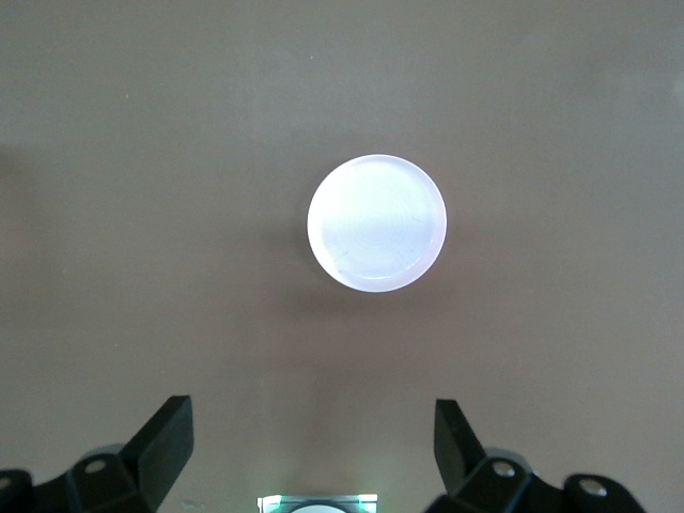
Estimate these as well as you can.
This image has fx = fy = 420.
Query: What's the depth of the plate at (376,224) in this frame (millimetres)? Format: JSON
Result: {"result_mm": 567}
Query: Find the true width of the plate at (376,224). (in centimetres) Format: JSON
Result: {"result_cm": 18.5}
